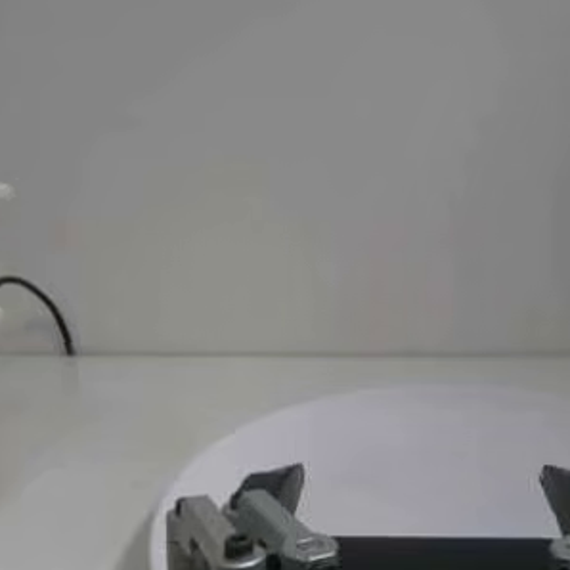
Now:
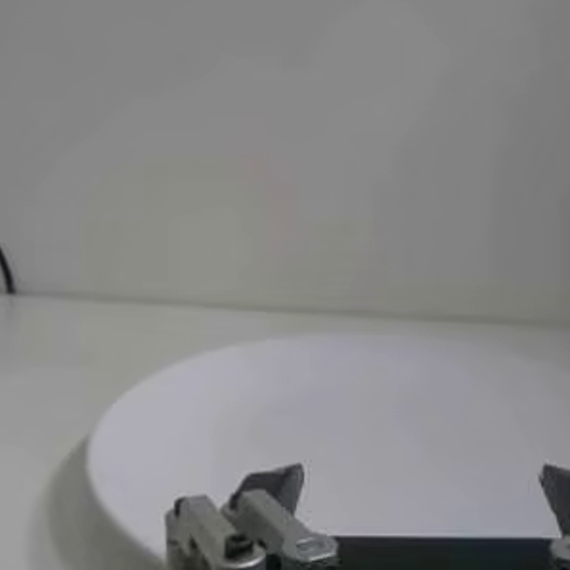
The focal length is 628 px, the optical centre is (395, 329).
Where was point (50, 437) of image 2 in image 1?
[112, 517]
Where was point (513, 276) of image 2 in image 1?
[564, 310]
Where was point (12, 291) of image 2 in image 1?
[72, 352]
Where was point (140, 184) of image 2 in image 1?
[187, 243]
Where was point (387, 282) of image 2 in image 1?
[435, 323]
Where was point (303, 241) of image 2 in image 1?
[348, 288]
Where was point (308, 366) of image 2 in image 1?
[361, 427]
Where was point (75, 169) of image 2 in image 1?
[125, 232]
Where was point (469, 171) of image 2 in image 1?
[512, 207]
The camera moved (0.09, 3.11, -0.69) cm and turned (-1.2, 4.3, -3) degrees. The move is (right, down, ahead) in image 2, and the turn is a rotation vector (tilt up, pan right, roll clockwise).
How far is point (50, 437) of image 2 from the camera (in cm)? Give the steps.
Same point in image 1: (112, 517)
Lens distortion: small
Corrected for the turn = (112, 517) rotated by (1.2, -4.3, 3) degrees = (46, 493)
Parallax in y = 493 - 437 = 56 px
Pixels from centre = 493 - 329 = 164 px
Depth = (focal length · move down - pixels from centre · move ahead) / parallax = (628 · 3.11 - 164 · (-0.69)) / 56 = (1953.08 - (-113.16)) / 56 = 2066.24 / 56 = 36.9 cm
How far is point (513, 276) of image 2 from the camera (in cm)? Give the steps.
Same point in image 1: (564, 310)
Lens distortion: small
Corrected for the turn = (564, 310) rotated by (1.2, -4.3, 3) degrees = (516, 305)
Parallax in y = 305 - 276 = 29 px
Pixels from centre = 305 - 329 = -24 px
Depth = (focal length · move down - pixels from centre · move ahead) / parallax = (628 · 3.11 - (-24) · (-0.69)) / 29 = (1953.08 - 16.56) / 29 = 1936.52 / 29 = 66.8 cm
